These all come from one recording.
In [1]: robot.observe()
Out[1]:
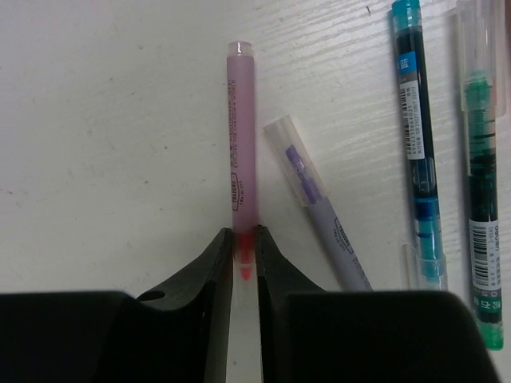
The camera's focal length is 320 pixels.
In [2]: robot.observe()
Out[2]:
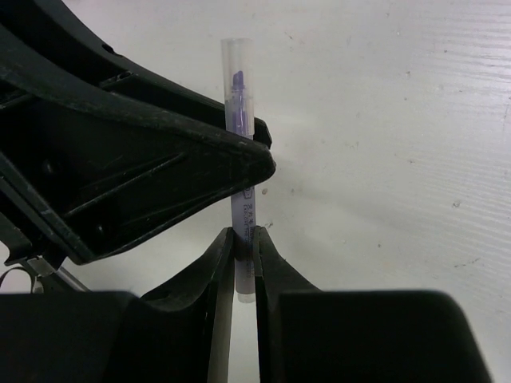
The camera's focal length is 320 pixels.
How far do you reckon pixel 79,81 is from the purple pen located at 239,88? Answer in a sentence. Taking depth into account, pixel 79,81 and the purple pen located at 239,88 are 0.06 m apart.
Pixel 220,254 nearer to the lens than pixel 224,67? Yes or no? yes
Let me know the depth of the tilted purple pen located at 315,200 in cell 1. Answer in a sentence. The camera is separated from the tilted purple pen located at 315,200 in cell 1 by 0.14 m.
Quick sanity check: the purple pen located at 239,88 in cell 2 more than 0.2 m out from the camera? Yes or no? no
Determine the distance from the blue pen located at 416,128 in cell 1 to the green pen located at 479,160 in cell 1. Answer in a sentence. The direct distance between the blue pen located at 416,128 in cell 1 and the green pen located at 479,160 in cell 1 works out to 0.03 m.
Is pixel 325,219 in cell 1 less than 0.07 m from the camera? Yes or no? no
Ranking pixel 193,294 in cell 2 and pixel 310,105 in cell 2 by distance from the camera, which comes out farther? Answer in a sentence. Between pixel 193,294 in cell 2 and pixel 310,105 in cell 2, the greater distance from the camera belongs to pixel 310,105 in cell 2.
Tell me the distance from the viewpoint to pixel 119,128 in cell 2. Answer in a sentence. Pixel 119,128 in cell 2 appears at a camera distance of 0.11 m.
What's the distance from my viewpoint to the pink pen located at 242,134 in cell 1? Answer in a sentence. The pink pen located at 242,134 in cell 1 is at a depth of 0.14 m.
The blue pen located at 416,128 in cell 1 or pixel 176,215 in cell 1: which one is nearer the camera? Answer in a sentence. Out of the blue pen located at 416,128 in cell 1 and pixel 176,215 in cell 1, closest to the camera is the blue pen located at 416,128 in cell 1.
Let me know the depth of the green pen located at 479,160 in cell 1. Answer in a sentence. The depth at the green pen located at 479,160 in cell 1 is 0.12 m.
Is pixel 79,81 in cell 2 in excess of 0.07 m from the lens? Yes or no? yes
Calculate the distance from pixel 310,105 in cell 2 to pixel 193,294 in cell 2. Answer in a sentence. Pixel 193,294 in cell 2 lies at a distance from pixel 310,105 in cell 2 of about 0.18 m.
